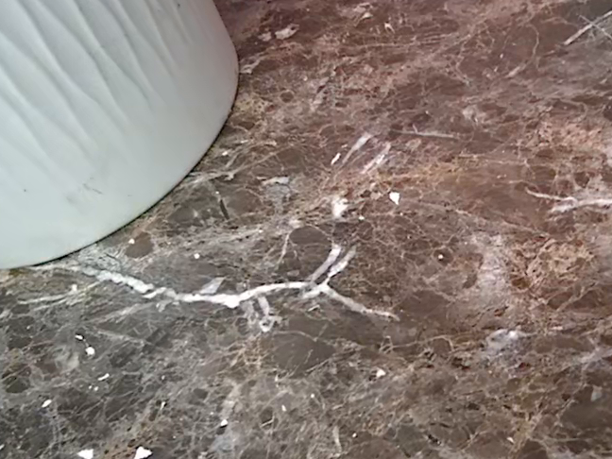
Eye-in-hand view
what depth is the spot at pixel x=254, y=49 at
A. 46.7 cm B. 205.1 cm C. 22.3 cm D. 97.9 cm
A
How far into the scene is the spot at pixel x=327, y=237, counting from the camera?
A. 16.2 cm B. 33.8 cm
B
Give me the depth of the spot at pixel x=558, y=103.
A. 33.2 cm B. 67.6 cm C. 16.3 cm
A
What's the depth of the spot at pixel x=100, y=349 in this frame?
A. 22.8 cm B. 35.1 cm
B
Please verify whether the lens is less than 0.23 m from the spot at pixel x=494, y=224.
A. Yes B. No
B
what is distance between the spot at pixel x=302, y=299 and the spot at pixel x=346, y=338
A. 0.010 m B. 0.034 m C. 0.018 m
B
